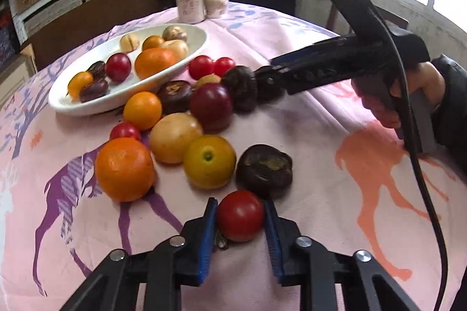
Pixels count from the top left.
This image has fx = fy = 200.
Is the breadth of the yellow fruit at <209, 162> smaller than 2 centimeters?
no

Can you see whether the dark brown fruit at <239, 82> or the yellow fruit at <209, 162> is farther from the camera? Reply in plain English.
That's the dark brown fruit.

Can you estimate how far the dark brown fruit at <239, 82> is from the white plate at <119, 94> (centimetres)? Reply in plain English.
Straight line: 11 centimeters.

